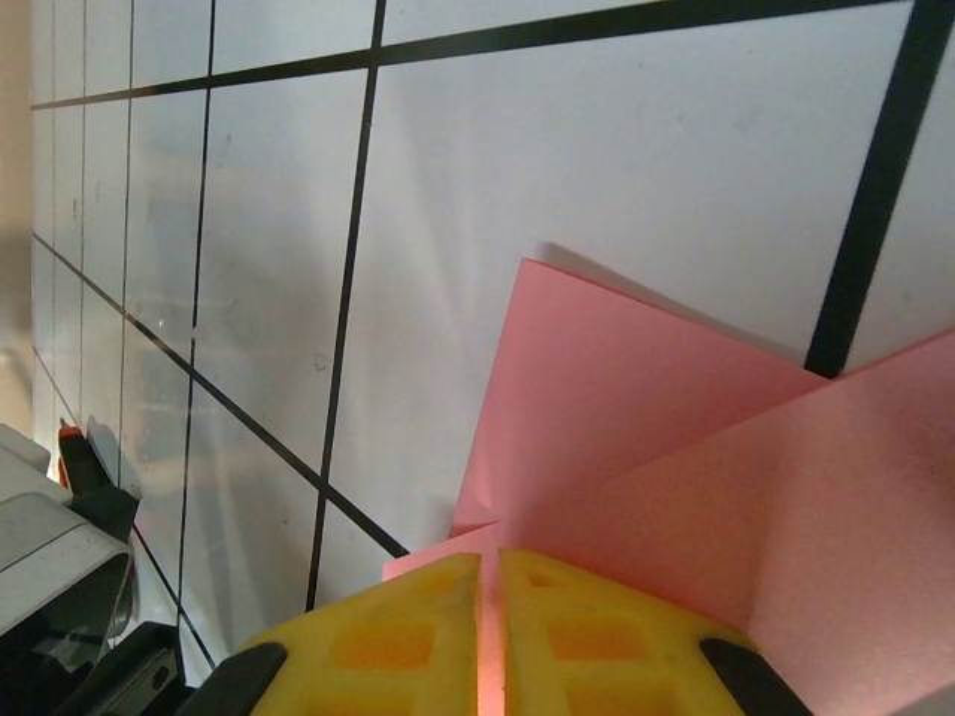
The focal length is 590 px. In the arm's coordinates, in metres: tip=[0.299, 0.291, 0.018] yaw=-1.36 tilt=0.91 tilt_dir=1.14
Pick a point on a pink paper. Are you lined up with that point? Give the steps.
Pink paper: at (608, 381)
Going straight down, the gripper lands at: (525, 569)
Offset right in the image ≈ 0.020 m
Offset up in the image ≈ 0.032 m
Image right, in the arm's axes = (cos(yaw), sin(yaw)) = (cos(-1.36), sin(-1.36)) = (0.209, -0.978)
Image up, in the arm's axes = (-sin(yaw), cos(yaw)) = (0.978, 0.209)
Move = offset right * image right + offset up * image up = 0.020 * (0.209, -0.978) + 0.032 * (0.978, 0.209) = (0.035, -0.013) m
Goal = tip + move = (0.299, 0.291) + (0.035, -0.013) = (0.334, 0.278) m
Length of the move = sqrt(0.035^2 + (-0.013)^2) = 0.037 m
Lined up (within 0.02 m)? 0.037 >= 0.02, so no
